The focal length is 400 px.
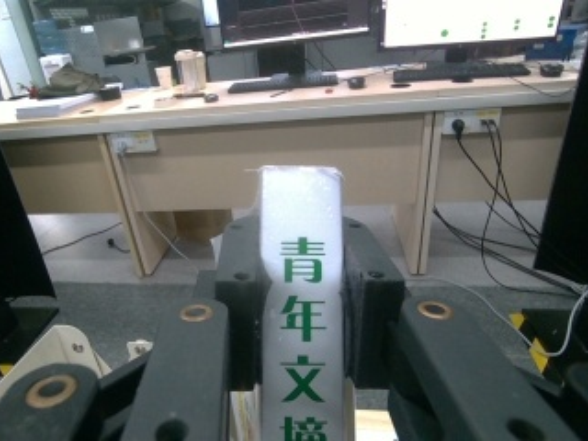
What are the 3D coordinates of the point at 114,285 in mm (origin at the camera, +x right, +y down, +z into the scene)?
(-794, 289, 1699)

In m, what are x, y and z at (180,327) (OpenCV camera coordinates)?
(-0.018, 0.017, 0.063)

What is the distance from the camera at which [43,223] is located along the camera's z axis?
2.304 m

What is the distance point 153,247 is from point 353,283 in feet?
6.008

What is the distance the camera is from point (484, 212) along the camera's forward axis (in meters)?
2.092

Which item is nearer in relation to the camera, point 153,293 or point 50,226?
point 153,293

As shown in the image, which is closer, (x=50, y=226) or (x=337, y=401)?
(x=337, y=401)

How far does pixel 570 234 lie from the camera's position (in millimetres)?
1267

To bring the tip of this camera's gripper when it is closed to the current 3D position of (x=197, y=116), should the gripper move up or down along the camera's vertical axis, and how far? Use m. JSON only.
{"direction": "up", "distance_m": 0.376}

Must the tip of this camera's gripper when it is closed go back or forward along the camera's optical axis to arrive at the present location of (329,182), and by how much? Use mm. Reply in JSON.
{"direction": "back", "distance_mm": 21}

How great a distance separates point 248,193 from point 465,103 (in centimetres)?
80.5

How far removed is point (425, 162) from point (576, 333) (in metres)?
0.703

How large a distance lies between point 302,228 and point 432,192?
151.3cm

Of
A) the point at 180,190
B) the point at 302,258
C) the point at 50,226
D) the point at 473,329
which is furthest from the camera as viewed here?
the point at 50,226

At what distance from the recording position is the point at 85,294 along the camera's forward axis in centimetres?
165.4

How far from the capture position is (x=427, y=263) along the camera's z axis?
5.778 feet

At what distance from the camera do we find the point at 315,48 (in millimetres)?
1819

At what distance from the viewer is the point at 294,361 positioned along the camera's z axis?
8.5 cm

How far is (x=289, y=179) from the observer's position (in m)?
0.091

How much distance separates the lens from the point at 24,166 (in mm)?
1536

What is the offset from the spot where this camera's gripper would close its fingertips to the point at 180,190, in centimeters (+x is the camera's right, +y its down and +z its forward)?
(-45.1, -12.8, 144.8)

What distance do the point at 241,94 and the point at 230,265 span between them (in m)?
1.547

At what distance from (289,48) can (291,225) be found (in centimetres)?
185.4

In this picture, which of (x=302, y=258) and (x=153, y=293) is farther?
(x=153, y=293)

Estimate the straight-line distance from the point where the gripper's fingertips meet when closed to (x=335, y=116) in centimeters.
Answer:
131.7

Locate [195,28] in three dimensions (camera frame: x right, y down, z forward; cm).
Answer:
(-102.0, -198.6, 403.6)

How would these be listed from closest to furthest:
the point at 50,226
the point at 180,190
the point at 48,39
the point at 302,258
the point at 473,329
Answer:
the point at 473,329 < the point at 302,258 < the point at 180,190 < the point at 50,226 < the point at 48,39
